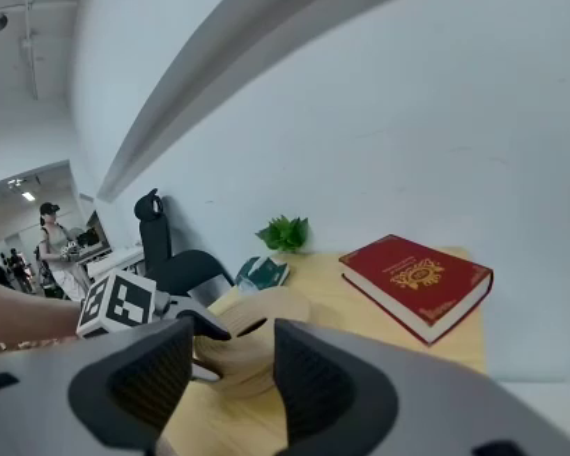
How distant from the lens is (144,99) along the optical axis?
2.163 feet

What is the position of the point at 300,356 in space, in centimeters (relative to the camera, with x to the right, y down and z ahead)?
(0.8, 5.0, 7.8)

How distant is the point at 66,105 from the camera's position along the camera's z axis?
1776mm

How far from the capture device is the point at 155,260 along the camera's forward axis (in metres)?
1.121

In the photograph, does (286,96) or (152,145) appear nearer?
(286,96)

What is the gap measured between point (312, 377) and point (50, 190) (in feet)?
23.050

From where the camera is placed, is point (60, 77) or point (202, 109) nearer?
point (202, 109)

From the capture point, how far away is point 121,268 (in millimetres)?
1368

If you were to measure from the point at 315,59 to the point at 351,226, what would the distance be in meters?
0.471

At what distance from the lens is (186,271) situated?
96.2 centimetres

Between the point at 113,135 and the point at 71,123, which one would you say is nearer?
the point at 113,135

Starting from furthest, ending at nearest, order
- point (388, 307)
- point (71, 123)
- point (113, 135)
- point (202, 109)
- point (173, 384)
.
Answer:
point (71, 123) > point (113, 135) > point (202, 109) > point (388, 307) > point (173, 384)

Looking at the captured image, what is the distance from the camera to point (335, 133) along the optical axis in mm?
543

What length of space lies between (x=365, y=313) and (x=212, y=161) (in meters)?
0.781

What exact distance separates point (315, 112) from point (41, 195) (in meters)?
6.891

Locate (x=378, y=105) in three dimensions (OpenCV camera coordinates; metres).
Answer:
(0.235, -0.284, 0.460)

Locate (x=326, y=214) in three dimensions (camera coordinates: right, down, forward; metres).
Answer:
(0.128, -0.042, 0.656)

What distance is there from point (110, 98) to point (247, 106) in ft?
3.313

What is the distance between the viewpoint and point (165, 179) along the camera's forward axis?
1.132 metres

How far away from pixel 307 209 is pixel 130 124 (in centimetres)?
97.5

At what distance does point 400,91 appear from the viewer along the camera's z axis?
16.59 inches

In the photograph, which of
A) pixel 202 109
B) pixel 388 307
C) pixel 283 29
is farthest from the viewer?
pixel 202 109

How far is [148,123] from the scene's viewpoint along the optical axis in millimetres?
871
